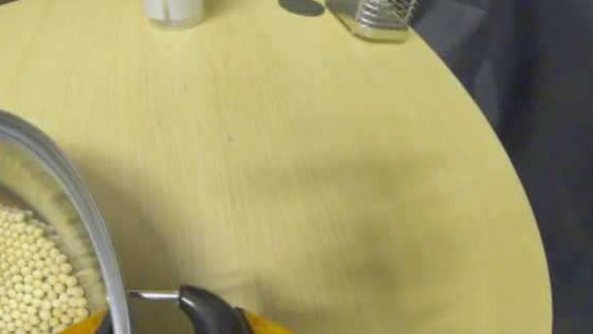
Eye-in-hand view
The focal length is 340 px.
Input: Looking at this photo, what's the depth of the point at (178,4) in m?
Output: 0.283 meters
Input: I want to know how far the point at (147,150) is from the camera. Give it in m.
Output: 0.219 meters
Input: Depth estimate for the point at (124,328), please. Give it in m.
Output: 0.093 meters
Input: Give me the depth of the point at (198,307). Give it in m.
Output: 0.110 meters
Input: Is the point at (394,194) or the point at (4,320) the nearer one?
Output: The point at (4,320)
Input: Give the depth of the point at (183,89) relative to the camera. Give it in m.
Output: 0.260 meters
